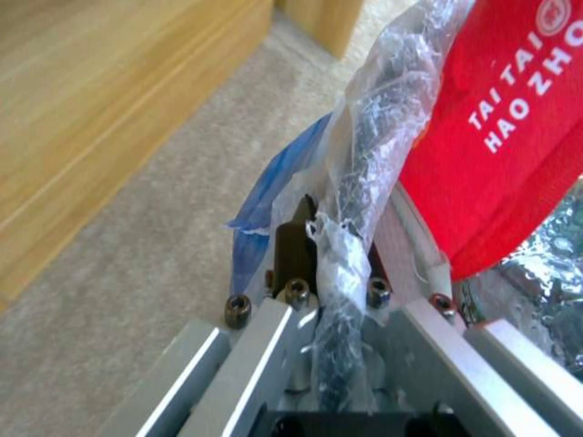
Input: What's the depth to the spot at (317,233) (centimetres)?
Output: I'd say 11.7 centimetres.
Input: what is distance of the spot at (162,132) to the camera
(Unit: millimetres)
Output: Looks like 411 millimetres.
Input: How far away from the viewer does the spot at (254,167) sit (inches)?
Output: Around 17.9 inches.
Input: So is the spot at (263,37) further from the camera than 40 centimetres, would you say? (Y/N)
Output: Y
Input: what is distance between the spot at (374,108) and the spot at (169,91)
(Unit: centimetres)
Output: Roughly 33.8 centimetres in a straight line.
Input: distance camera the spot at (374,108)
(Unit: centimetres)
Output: Its depth is about 12.5 centimetres.
